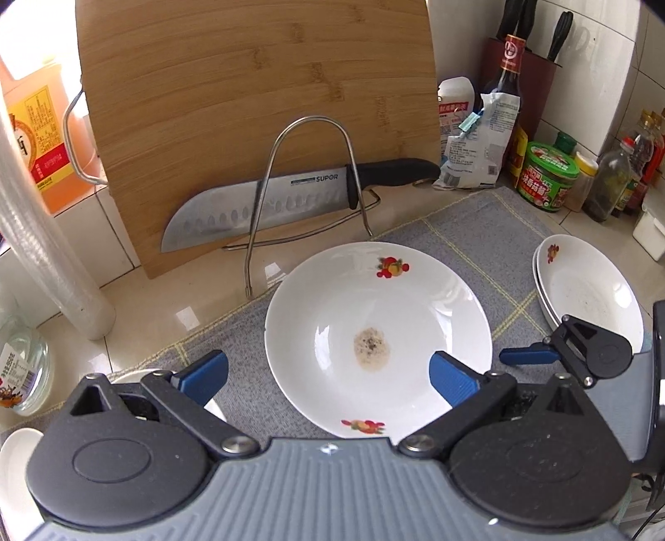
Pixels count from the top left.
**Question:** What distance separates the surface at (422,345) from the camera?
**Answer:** 0.255 m

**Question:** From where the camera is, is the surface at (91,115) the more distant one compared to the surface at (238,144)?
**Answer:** no

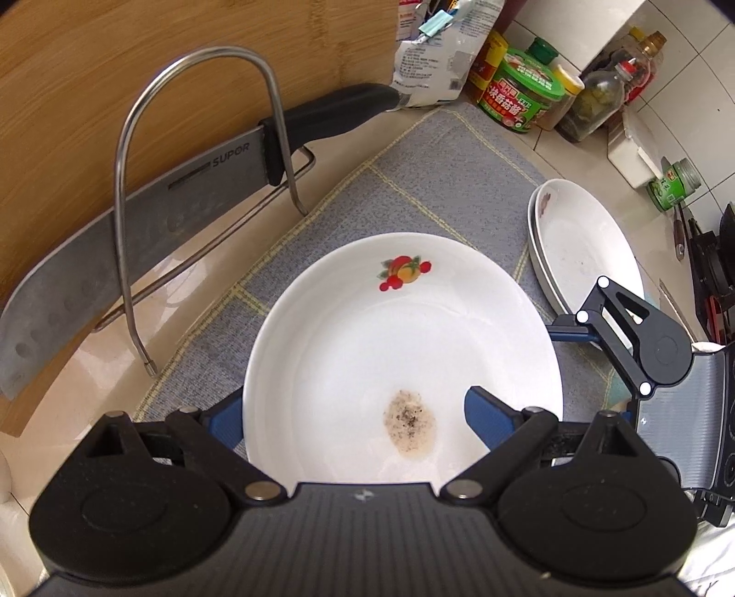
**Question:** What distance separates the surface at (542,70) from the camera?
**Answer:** 0.323 m

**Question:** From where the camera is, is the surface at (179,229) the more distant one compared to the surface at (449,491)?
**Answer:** yes

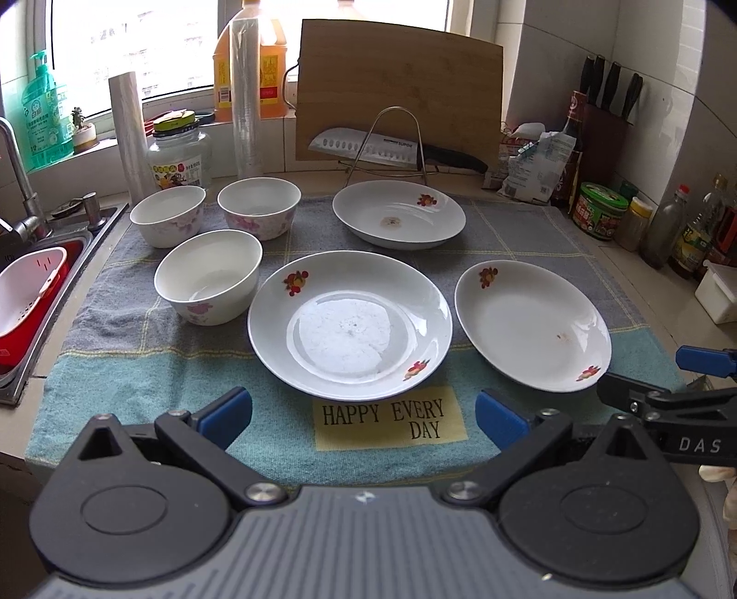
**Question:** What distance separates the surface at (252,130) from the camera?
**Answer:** 0.488 m

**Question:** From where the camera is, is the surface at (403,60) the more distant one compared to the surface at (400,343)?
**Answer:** yes

